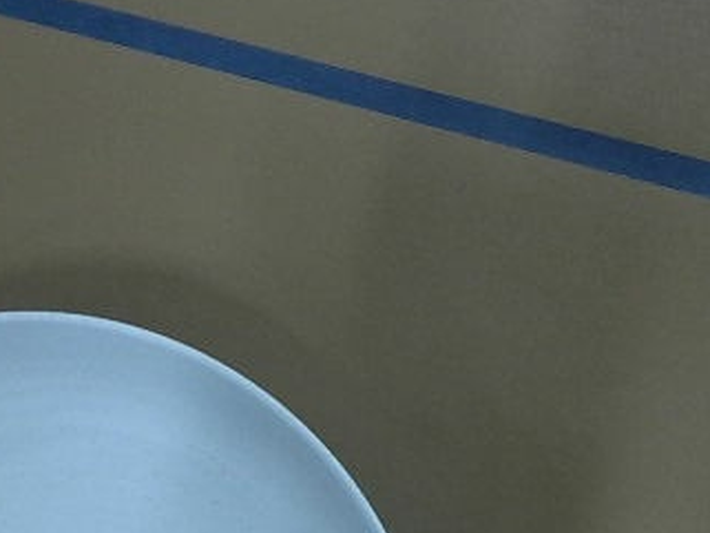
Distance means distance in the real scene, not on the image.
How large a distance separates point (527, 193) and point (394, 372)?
0.065 m

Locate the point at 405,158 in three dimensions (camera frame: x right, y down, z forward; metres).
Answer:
(0.015, -0.031, 0.299)

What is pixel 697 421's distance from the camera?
0.278m

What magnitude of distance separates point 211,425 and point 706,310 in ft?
0.473

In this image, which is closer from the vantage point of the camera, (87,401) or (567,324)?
(567,324)

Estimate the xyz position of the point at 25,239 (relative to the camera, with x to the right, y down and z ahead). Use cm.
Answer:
(-9.9, -0.8, 32.5)

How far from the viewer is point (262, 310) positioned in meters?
0.308

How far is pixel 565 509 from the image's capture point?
285mm

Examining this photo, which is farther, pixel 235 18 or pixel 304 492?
pixel 235 18

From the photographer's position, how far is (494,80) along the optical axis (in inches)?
11.59

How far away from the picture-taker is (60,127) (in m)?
0.323

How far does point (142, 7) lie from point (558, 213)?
0.455 feet

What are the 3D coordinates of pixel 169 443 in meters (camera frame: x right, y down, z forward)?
(-0.054, 0.052, 0.303)

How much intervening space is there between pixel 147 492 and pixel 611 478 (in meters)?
0.135

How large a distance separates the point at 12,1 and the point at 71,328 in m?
0.105

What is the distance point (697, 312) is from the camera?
279 millimetres

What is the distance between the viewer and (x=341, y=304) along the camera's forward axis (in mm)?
302

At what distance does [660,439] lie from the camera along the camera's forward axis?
0.918 feet

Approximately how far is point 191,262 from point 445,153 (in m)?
0.083

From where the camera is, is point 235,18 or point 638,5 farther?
point 235,18

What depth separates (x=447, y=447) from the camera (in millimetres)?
294
